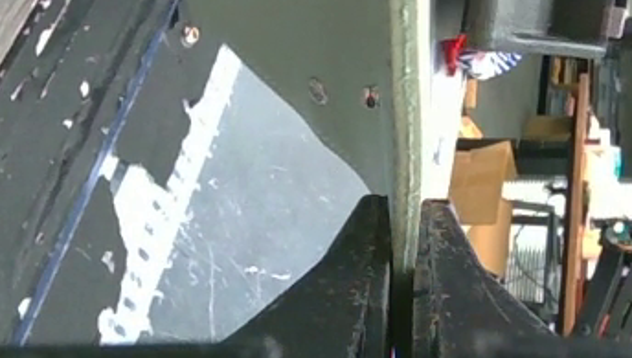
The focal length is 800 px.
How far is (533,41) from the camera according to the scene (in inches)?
7.85

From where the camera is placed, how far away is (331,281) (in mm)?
100

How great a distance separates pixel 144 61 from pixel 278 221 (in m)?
0.161

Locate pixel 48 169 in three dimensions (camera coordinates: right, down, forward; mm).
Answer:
(-99, -4, 312)

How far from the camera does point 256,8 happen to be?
18.3cm

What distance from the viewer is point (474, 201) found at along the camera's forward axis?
295.3 cm

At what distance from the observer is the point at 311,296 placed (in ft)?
0.312

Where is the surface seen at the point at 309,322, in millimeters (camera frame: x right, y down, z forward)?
(0, 15, 87)

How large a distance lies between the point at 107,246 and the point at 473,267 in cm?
26.1

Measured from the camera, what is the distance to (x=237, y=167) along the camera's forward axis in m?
0.442

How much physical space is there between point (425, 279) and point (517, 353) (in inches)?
2.61

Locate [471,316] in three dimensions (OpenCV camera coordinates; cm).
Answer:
(1.7, 1.5, 8.6)

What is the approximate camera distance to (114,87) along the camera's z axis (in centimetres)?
34.4

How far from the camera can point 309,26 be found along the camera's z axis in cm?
16.4

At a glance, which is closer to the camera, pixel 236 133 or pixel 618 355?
pixel 618 355

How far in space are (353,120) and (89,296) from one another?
0.206 metres

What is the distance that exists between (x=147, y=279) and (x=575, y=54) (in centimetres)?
23.0

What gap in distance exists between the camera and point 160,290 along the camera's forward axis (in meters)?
0.379
